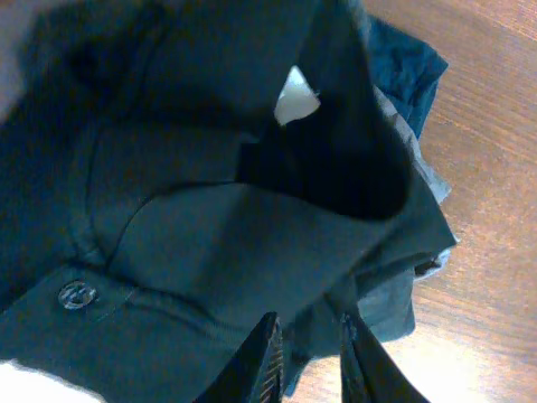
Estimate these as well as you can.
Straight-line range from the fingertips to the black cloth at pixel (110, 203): 0.100 m.
